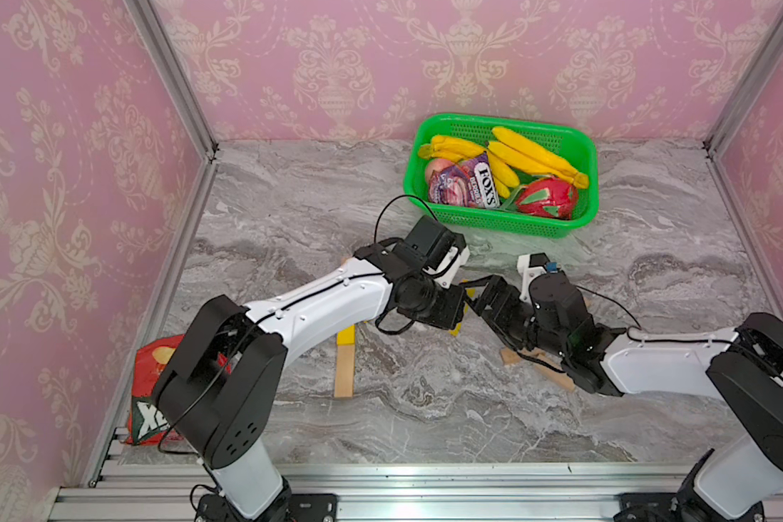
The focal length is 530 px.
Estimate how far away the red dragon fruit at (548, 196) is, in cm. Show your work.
Physical size ~ 11.5 cm
Opposite edges: (519, 190), (577, 202)
Apparent size = sqrt((577 - 519)**2 + (202 - 190)**2) = 59 px
Distance from the camera = focal length * physical size / apparent size = 530 * 11.5 / 59 = 103.3 cm
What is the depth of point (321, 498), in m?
0.772
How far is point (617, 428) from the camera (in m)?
0.841
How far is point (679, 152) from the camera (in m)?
1.220
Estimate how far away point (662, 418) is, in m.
0.849
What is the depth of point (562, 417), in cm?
85.0
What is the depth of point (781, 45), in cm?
101.6
